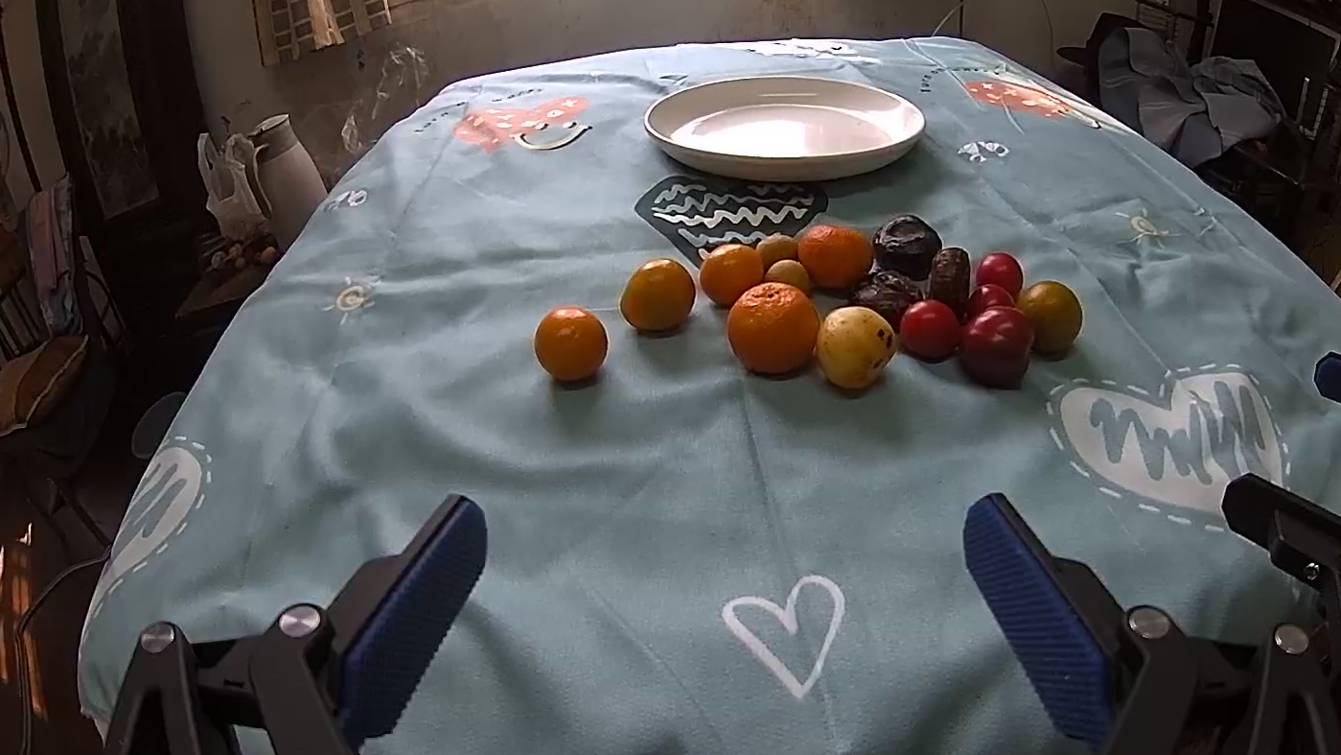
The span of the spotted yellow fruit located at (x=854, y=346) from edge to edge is 1.5 inches.
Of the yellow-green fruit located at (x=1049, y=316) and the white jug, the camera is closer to the yellow-green fruit.
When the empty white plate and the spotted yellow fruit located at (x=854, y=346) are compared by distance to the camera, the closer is the spotted yellow fruit.
